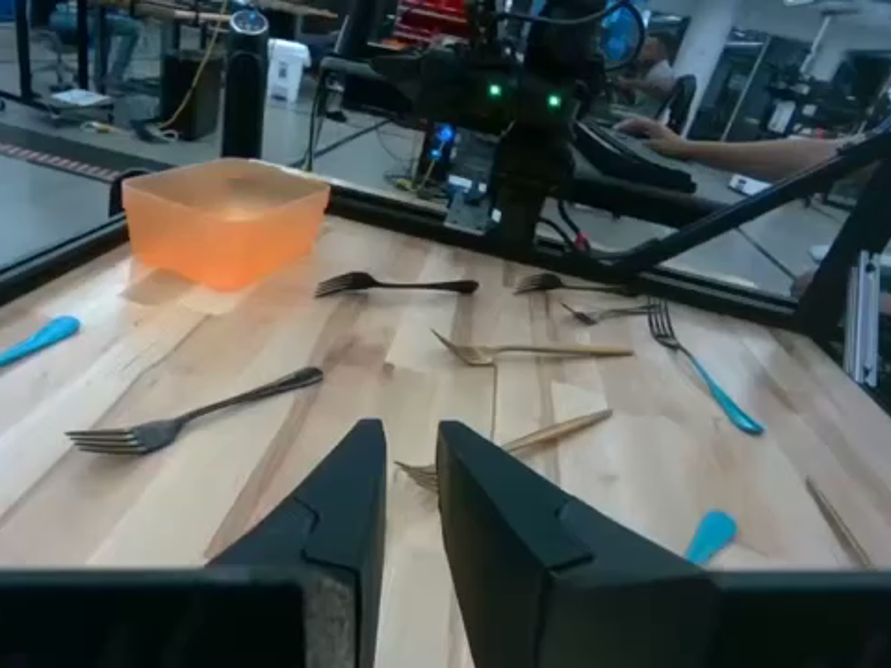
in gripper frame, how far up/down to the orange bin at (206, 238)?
down: 3.8 cm
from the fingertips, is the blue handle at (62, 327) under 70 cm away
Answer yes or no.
yes
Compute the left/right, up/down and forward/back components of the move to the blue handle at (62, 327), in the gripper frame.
left: 21.4 cm, down: 7.7 cm, forward: 29.2 cm
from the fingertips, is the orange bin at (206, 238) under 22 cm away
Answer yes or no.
no
